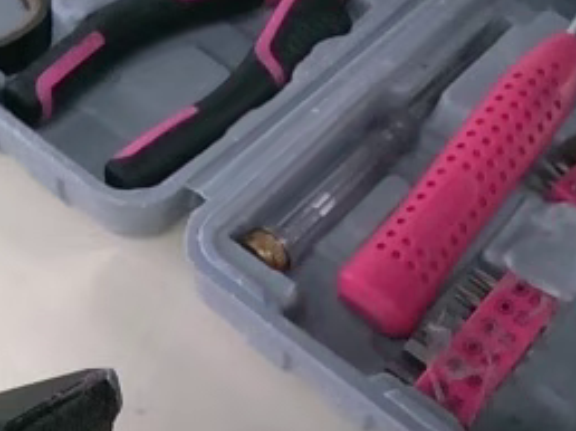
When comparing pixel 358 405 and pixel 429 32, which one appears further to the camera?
pixel 429 32

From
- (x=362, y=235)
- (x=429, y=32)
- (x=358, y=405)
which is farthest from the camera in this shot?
(x=429, y=32)

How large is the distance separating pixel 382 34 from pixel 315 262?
0.085 metres

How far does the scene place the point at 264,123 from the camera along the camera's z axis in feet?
0.817

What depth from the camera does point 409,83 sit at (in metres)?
0.271

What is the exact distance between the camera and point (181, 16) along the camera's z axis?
0.908 ft

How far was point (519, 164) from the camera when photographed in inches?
10.03

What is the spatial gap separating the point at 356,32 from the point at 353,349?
0.105 metres

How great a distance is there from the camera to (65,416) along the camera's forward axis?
0.276 feet

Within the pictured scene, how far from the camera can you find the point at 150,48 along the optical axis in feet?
0.901

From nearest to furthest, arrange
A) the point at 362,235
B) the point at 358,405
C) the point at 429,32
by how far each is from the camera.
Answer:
1. the point at 358,405
2. the point at 362,235
3. the point at 429,32

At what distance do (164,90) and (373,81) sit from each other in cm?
6.2

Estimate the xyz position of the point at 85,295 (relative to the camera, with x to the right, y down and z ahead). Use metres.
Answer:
(-0.051, 0.021, 0.226)

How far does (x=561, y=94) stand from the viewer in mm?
264

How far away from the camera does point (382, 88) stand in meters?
0.265

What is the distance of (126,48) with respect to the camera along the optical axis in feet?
0.886

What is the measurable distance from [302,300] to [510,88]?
9.2 centimetres

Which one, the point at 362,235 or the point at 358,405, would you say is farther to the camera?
the point at 362,235

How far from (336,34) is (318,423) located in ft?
0.415

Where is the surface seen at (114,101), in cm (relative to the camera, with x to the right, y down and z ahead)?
(-4.9, -3.2, 26.1)

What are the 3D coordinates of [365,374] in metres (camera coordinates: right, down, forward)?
(0.020, 0.040, 0.219)
